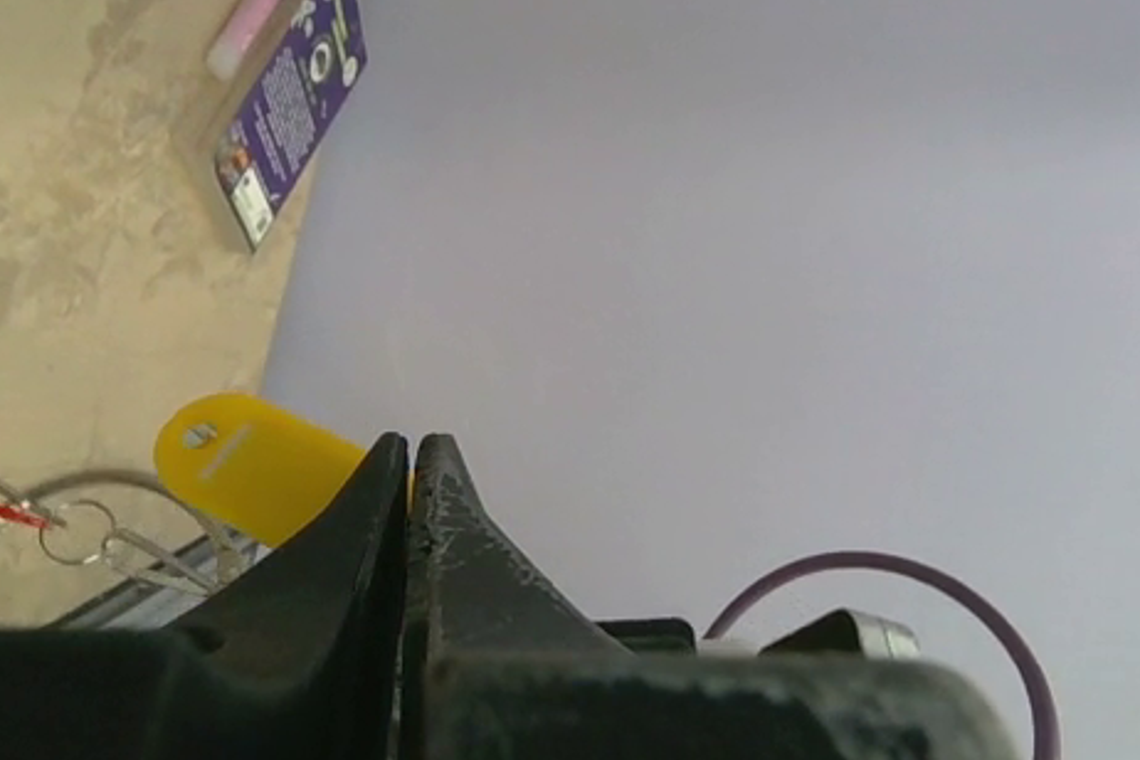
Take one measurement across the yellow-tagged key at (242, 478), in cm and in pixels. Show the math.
Actual size ~ 2.0 cm
Edge pixels: (222, 519), (280, 407)
Size in the image = sqrt((280 - 222)**2 + (519 - 407)**2) = 126 px
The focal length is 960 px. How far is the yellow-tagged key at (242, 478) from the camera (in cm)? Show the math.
Distance from the camera = focal length * actual size / size in the image = 960 * 2.0 / 126 = 15.2 cm
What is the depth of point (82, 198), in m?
0.527
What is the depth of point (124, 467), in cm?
65.5
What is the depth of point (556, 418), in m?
0.807
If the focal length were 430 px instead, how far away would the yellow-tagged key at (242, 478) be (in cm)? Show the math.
Distance from the camera = focal length * actual size / size in the image = 430 * 2.0 / 126 = 6.8 cm
